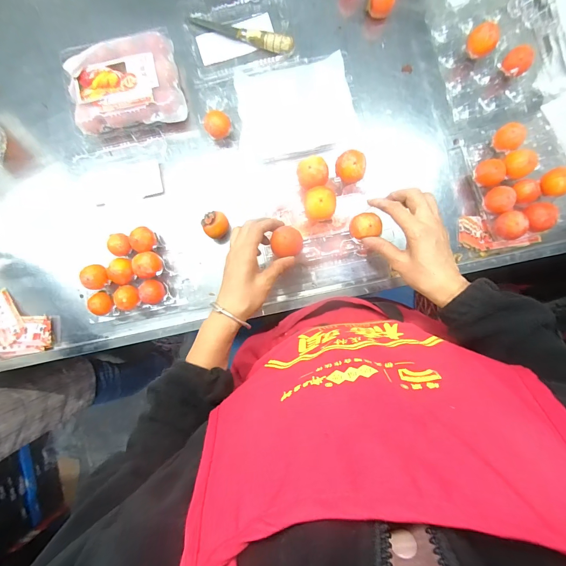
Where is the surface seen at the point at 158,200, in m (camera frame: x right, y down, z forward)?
(-0.228, -0.151, 0.575)

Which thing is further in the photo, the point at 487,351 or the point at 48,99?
the point at 48,99

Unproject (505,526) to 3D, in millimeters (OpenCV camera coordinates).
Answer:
(91, 100, 130)

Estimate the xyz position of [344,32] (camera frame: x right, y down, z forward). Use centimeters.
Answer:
(10.8, -44.5, 57.4)

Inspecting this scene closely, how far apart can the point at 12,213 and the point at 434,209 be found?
71.5 cm

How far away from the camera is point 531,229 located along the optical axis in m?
0.517

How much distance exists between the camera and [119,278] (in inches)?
20.72

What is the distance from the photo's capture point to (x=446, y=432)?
0.172 meters

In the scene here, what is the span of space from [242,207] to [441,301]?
1.253ft

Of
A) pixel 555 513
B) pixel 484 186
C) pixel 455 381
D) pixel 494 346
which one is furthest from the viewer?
pixel 484 186

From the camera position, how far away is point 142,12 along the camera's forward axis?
59.0cm

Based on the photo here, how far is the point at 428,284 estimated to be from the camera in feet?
1.293

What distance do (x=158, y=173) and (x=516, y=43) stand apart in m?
0.655

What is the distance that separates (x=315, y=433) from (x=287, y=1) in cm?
70.5

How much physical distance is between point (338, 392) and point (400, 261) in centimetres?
25.2

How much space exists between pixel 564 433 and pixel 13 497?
1.639m

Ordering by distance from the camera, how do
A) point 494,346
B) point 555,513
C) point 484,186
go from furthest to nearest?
point 484,186
point 494,346
point 555,513

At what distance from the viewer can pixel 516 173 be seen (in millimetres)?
522

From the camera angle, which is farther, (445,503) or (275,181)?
(275,181)

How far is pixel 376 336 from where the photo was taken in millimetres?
301

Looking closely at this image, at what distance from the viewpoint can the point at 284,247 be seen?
1.432ft

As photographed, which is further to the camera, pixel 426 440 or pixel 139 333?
pixel 139 333

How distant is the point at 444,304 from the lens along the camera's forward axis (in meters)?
0.388
